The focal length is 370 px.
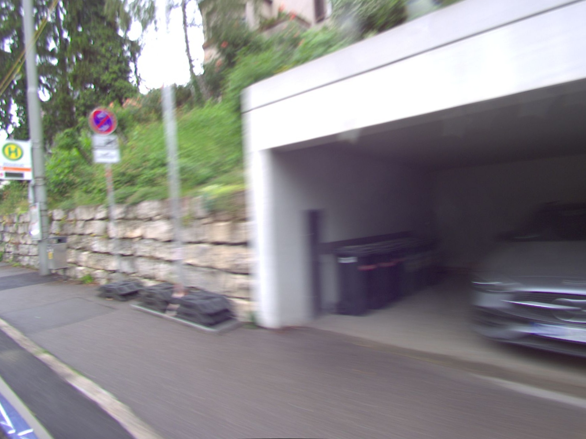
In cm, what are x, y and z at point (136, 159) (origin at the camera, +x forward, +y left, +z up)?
(812, 350, 131)

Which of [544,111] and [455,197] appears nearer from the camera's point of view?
[544,111]

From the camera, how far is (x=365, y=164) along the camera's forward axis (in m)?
6.03

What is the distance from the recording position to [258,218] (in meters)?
4.32

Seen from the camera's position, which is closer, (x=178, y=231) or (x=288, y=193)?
(x=288, y=193)

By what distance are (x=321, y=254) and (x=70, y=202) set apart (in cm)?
807

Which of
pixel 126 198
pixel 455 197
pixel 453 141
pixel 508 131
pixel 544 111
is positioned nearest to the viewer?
pixel 544 111

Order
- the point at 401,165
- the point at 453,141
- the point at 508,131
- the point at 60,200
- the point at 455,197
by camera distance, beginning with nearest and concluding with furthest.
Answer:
1. the point at 508,131
2. the point at 453,141
3. the point at 401,165
4. the point at 455,197
5. the point at 60,200

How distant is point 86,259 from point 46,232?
194 cm

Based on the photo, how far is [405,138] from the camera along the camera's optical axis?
17.4 feet

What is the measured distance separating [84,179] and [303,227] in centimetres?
837

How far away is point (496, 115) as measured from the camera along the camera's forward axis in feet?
14.0

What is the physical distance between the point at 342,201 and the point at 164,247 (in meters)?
2.97

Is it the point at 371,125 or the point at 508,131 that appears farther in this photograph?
the point at 508,131

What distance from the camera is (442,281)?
23.4ft

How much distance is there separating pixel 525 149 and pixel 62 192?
1239cm

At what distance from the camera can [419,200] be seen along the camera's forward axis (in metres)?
7.71

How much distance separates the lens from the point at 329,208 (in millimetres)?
5178

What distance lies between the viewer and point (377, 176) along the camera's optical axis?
629cm

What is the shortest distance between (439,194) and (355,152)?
12.0 ft

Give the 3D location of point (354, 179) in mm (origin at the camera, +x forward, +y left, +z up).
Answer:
(5716, -966, 609)

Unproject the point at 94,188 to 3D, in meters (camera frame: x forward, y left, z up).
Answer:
(8.54, 4.69, 0.70)

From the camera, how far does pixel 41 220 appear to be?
8956mm
